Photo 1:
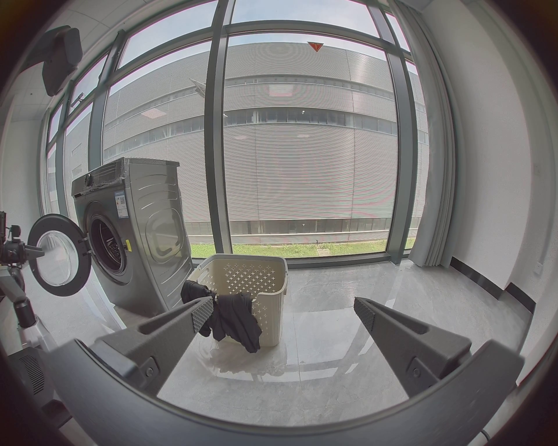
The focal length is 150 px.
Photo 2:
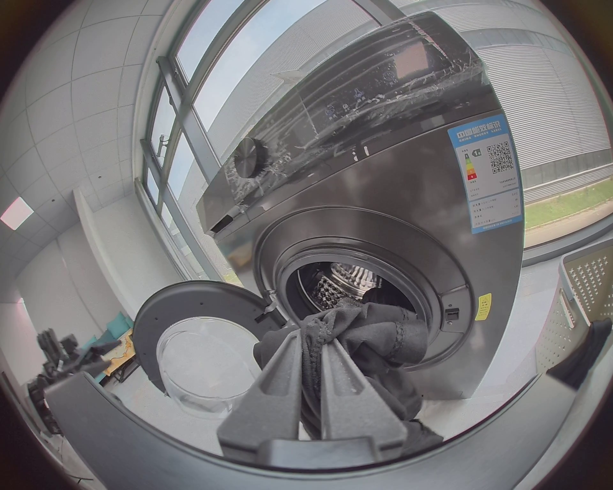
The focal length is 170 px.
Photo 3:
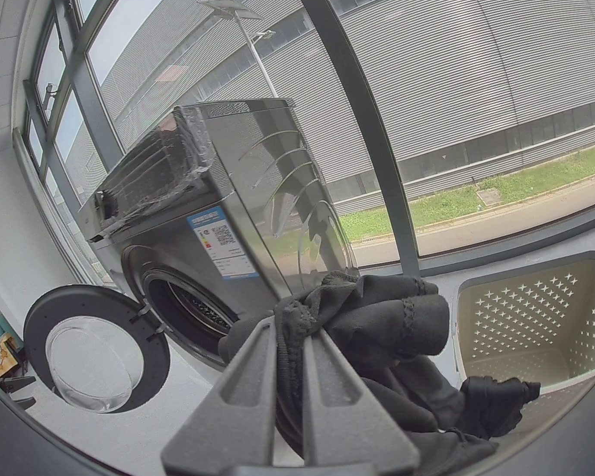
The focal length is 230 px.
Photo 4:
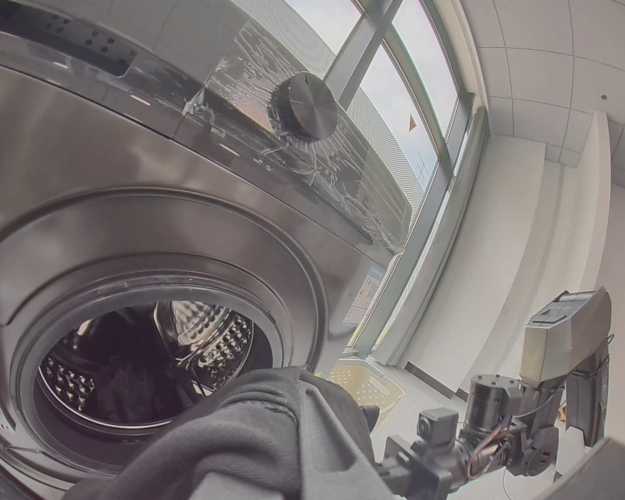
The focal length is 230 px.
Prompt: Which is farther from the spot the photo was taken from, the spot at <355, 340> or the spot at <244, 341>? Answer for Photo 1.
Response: the spot at <355, 340>

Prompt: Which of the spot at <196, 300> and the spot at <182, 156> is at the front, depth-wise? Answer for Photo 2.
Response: the spot at <196, 300>

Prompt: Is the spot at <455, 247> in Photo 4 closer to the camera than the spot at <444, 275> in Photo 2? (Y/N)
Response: N

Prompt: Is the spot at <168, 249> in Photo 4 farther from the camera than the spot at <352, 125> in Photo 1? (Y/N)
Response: N

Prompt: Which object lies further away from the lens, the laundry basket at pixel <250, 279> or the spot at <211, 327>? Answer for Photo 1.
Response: the laundry basket at pixel <250, 279>

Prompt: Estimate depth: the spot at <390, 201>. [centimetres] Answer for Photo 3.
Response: roughly 71.0 cm

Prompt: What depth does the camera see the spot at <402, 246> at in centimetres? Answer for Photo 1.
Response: roughly 106.6 cm

